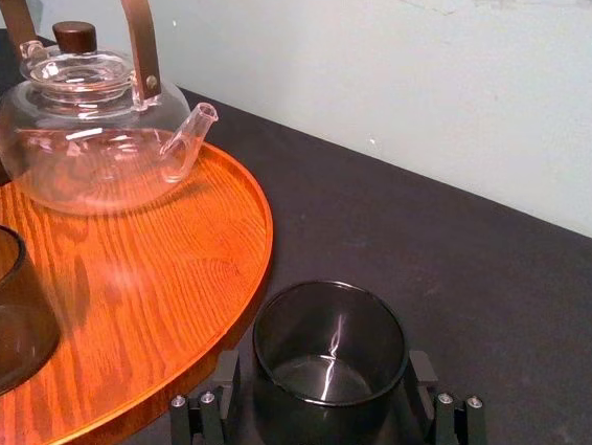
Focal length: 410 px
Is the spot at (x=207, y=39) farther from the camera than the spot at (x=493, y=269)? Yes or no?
yes
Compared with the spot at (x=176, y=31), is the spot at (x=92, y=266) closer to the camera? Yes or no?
yes
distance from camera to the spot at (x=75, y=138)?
284 mm
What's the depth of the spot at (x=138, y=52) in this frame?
270 mm
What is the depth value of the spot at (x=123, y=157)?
294 mm
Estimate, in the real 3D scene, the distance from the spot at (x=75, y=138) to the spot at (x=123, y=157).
32 mm
